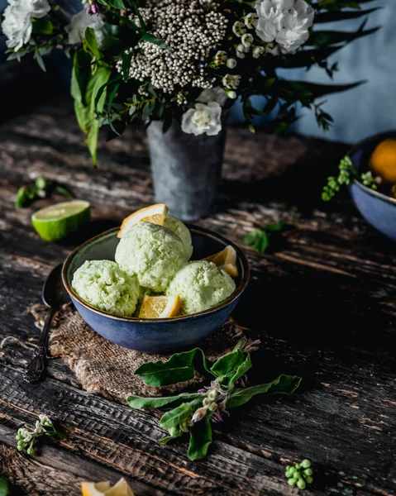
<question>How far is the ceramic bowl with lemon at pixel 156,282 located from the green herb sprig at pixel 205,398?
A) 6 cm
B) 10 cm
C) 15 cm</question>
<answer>B</answer>
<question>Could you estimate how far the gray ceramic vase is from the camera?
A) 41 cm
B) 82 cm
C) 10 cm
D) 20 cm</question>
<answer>B</answer>
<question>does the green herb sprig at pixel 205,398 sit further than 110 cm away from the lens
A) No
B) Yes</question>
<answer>A</answer>
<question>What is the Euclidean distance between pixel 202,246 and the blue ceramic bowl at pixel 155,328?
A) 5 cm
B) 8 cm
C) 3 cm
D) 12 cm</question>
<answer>D</answer>
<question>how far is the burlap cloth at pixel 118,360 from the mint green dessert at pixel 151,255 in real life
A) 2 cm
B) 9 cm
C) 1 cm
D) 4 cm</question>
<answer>B</answer>
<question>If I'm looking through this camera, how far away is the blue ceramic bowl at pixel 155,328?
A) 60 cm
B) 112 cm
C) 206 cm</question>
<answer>A</answer>
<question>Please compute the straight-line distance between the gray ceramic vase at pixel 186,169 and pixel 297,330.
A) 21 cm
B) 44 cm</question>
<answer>A</answer>
